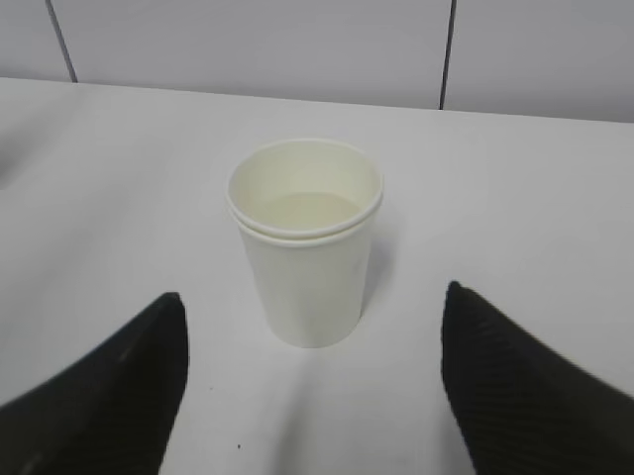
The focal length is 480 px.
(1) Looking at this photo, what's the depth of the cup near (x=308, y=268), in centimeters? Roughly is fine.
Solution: 21 centimeters.
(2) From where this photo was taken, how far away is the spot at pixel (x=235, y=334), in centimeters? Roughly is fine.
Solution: 27 centimeters.
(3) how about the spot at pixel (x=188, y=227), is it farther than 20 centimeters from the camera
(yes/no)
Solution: Yes.
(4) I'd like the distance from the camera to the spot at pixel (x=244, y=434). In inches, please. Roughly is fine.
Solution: 9 inches.
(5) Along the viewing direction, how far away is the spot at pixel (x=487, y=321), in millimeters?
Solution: 98 millimeters.
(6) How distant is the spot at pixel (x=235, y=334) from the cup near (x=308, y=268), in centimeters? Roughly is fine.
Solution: 8 centimeters.
